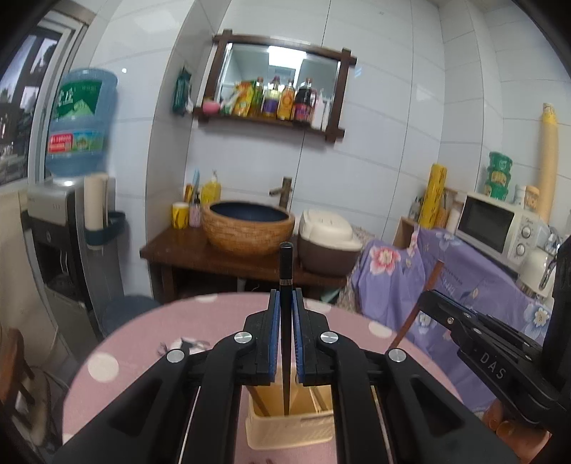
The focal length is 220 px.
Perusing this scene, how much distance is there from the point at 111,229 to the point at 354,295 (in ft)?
3.02

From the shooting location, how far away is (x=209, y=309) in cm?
49.3

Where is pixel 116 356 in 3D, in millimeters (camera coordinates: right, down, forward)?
(-325, 224, 278)

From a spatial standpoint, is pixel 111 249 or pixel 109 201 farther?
pixel 111 249

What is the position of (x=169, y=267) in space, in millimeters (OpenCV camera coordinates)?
(-442, 108, 741)

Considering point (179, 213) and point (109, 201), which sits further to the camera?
point (179, 213)

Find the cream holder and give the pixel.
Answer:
[289,428]

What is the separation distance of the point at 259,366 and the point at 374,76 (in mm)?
1389

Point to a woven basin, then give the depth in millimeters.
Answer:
(248, 228), 730 millimeters

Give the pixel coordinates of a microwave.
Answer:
(500, 228)

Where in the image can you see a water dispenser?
(79, 143)

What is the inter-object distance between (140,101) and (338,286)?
1.03 meters

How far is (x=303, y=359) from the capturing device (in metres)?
0.07

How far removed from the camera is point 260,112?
915 mm

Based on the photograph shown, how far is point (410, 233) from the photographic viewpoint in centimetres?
113.5

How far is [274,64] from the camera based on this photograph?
0.88 metres

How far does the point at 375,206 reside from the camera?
1196mm

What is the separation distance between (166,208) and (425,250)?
1283mm

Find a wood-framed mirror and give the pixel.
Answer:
[282, 79]

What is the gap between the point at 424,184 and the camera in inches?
45.89

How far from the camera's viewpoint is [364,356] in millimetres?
66

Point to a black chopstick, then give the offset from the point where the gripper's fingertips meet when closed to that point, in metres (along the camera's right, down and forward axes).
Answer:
[286,321], offset (0.000, 0.010, -0.017)

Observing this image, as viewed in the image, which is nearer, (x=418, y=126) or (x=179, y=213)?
(x=179, y=213)
